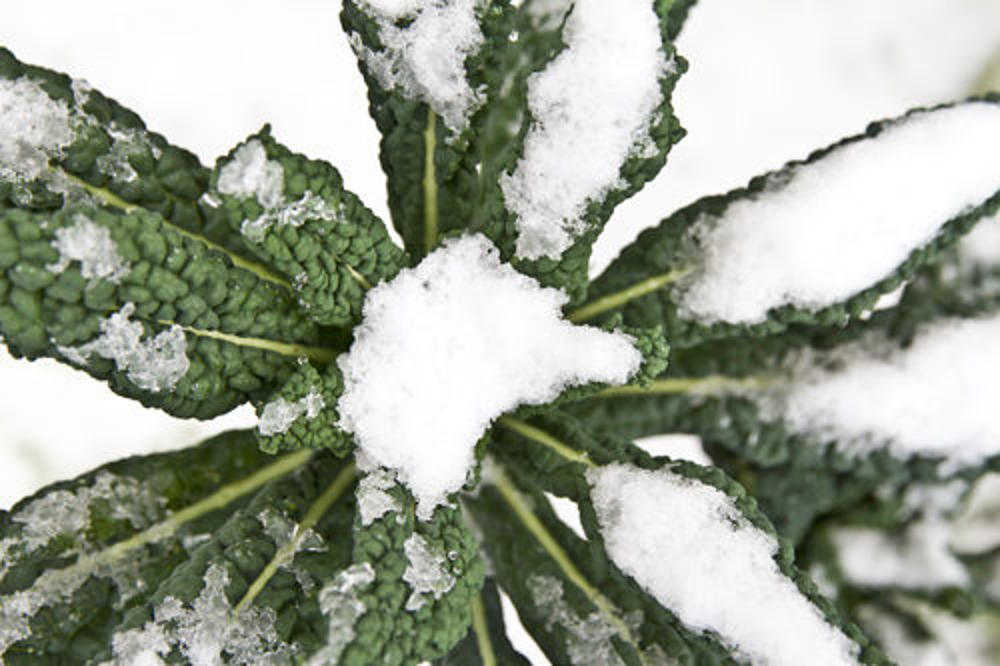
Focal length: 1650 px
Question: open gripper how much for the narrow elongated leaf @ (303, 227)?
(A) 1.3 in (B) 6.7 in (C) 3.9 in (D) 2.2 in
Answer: A

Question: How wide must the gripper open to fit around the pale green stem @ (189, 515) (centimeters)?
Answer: 0.6 cm

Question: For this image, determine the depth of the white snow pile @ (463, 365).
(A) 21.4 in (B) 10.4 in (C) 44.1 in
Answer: A

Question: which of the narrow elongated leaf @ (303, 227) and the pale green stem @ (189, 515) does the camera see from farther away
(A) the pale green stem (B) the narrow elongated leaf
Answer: A

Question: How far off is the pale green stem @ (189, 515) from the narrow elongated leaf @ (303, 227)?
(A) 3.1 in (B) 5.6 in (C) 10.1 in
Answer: B

